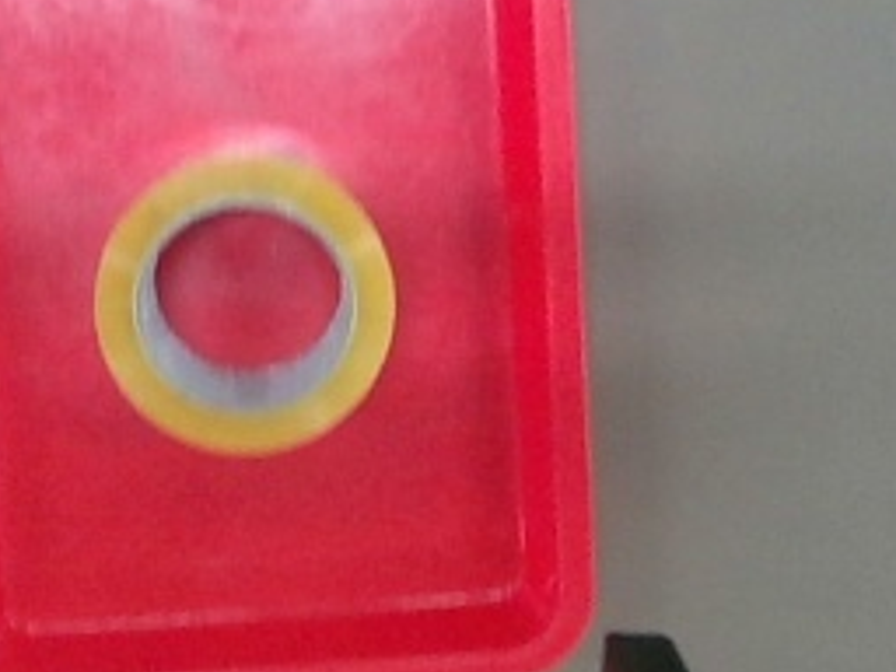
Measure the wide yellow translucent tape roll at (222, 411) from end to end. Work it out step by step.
True size ~ 11.3 cm
Endpoints: (245, 155), (245, 453)
Size in pixels = 453 - 155 = 298 px
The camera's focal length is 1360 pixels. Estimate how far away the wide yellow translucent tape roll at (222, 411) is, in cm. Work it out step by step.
Depth = focal length * true size / size in pixels = 1360 * 11.3 / 298 = 51.6 cm
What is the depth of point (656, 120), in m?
0.552
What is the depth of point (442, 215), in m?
0.552
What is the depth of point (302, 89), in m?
0.546
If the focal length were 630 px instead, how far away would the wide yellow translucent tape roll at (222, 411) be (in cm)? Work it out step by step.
Depth = focal length * true size / size in pixels = 630 * 11.3 / 298 = 23.9 cm
